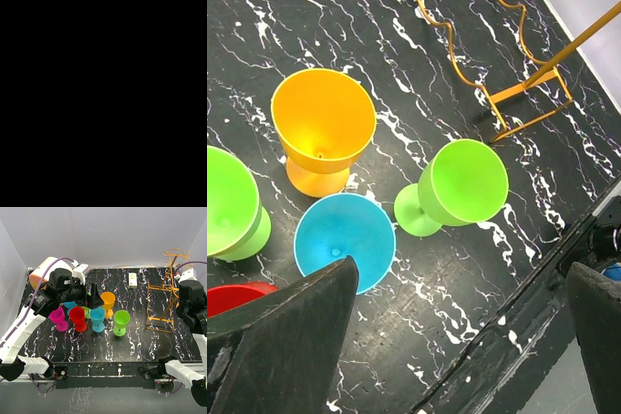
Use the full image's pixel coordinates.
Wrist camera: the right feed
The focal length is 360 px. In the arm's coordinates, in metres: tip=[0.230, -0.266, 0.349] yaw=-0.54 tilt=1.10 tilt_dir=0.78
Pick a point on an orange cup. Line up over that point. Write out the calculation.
Orange cup: at (325, 114)
Going straight down, the gripper lands at: (372, 275)
Gap right in the image ≈ -0.046 m
Gap up in the image ≈ 0.155 m
Image right, in the arm's axes = (cos(yaw), sin(yaw)) = (cos(-0.54), sin(-0.54)) = (0.858, -0.514)
Image up, in the arm's axes = (-sin(yaw), cos(yaw)) = (0.514, 0.858)
Move = gap right × image right + gap up × image up = -0.046 × (0.858, -0.514) + 0.155 × (0.514, 0.858) = (0.040, 0.157) m
Goal = tip + move = (0.230, -0.266) + (0.040, 0.157) = (0.270, -0.109) m
Length of the move = √(0.040² + 0.157²) = 0.162 m
Lined up before moving (within 0.02 m)? 0.162 ≥ 0.02, so no
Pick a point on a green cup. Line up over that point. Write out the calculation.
Green cup: at (466, 182)
Going straight down, the gripper lands at: (372, 275)
Gap right in the image ≈ 0.107 m
Gap up in the image ≈ 0.105 m
Image right, in the arm's axes = (cos(yaw), sin(yaw)) = (cos(-0.54), sin(-0.54)) = (0.858, -0.514)
Image up, in the arm's axes = (-sin(yaw), cos(yaw)) = (0.514, 0.858)
Move = gap right × image right + gap up × image up = 0.107 × (0.858, -0.514) + 0.105 × (0.514, 0.858) = (0.146, 0.035) m
Goal = tip + move = (0.230, -0.266) + (0.146, 0.035) = (0.376, -0.231) m
Length of the move = √(0.146² + 0.035²) = 0.150 m
Lined up before moving (within 0.02 m)? 0.150 ≥ 0.02, so no
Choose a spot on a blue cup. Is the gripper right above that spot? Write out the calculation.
Blue cup: at (347, 242)
Going straight down, the gripper lands at: (372, 275)
Gap right in the image ≈ -0.010 m
Gap up in the image ≈ 0.037 m
Image right, in the arm's axes = (cos(yaw), sin(yaw)) = (cos(-0.54), sin(-0.54)) = (0.858, -0.514)
Image up, in the arm's axes = (-sin(yaw), cos(yaw)) = (0.514, 0.858)
Move = gap right × image right + gap up × image up = -0.010 × (0.858, -0.514) + 0.037 × (0.514, 0.858) = (0.010, 0.037) m
Goal = tip + move = (0.230, -0.266) + (0.010, 0.037) = (0.240, -0.229) m
Length of the move = √(0.010² + 0.037²) = 0.038 m
Lined up (within 0.02 m)? 0.038 ≥ 0.02, so no
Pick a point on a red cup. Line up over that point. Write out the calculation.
Red cup: at (215, 305)
Going straight down, the gripper lands at: (372, 275)
Gap right in the image ≈ -0.114 m
Gap up in the image ≈ -0.025 m
Image right, in the arm's axes = (cos(yaw), sin(yaw)) = (cos(-0.54), sin(-0.54)) = (0.858, -0.514)
Image up, in the arm's axes = (-sin(yaw), cos(yaw)) = (0.514, 0.858)
Move = gap right × image right + gap up × image up = -0.114 × (0.858, -0.514) + (-0.025) × (0.514, 0.858) = (-0.111, 0.037) m
Goal = tip + move = (0.230, -0.266) + (-0.111, 0.037) = (0.119, -0.229) m
Length of the move = √((-0.111)² + 0.037²) = 0.117 m
Lined up before moving (within 0.02 m)? 0.117 ≥ 0.02, so no
